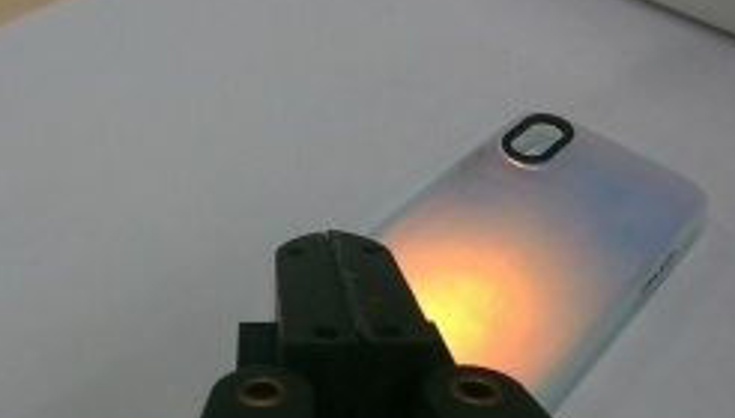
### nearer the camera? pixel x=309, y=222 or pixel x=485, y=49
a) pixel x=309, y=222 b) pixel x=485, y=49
a) pixel x=309, y=222

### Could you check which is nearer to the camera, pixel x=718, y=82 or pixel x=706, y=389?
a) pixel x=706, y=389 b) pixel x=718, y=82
a) pixel x=706, y=389

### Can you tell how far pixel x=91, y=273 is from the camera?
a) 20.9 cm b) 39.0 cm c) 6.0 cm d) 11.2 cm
a) 20.9 cm

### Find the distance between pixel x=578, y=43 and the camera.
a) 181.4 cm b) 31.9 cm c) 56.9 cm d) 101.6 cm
b) 31.9 cm

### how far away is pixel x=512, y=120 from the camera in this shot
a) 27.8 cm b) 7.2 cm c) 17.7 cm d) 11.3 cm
a) 27.8 cm

